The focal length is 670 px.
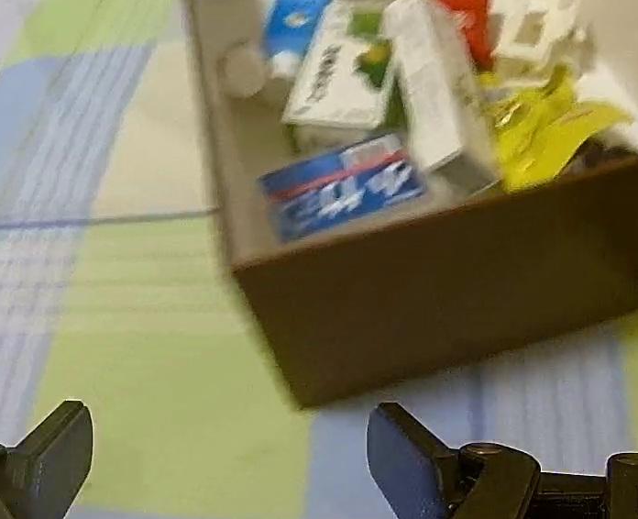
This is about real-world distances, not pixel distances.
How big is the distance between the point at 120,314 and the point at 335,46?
0.20 metres

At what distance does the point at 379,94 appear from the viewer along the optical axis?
1.222 ft

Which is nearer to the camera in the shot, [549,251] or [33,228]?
[549,251]

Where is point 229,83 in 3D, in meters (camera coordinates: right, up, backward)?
(-0.050, 0.102, -0.387)

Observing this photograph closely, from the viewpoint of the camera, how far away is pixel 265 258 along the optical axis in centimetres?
21.4

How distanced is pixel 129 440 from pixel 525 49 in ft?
1.00

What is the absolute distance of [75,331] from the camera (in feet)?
1.16

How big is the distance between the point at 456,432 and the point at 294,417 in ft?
0.24

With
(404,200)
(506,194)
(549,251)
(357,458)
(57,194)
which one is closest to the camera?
(506,194)

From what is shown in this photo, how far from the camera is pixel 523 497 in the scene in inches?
3.24

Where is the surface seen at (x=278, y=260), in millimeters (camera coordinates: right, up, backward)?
(-13, 0, -215)

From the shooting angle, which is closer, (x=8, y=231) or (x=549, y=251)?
(x=549, y=251)

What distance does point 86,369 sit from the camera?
0.34 meters

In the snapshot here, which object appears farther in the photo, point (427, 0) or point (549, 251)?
point (427, 0)

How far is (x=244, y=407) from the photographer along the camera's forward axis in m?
0.31

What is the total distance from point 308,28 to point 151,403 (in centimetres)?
27.1

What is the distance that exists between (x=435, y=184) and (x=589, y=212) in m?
0.12

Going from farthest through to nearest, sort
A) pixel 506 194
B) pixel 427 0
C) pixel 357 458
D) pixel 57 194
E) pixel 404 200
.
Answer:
pixel 57 194 → pixel 427 0 → pixel 404 200 → pixel 357 458 → pixel 506 194

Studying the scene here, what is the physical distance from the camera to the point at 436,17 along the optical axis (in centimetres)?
37.9

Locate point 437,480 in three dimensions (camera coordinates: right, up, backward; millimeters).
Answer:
(17, -31, -93)

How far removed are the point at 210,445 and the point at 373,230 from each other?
0.479 feet

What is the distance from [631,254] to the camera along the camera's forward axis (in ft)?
0.85

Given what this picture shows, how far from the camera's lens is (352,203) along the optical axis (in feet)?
1.08
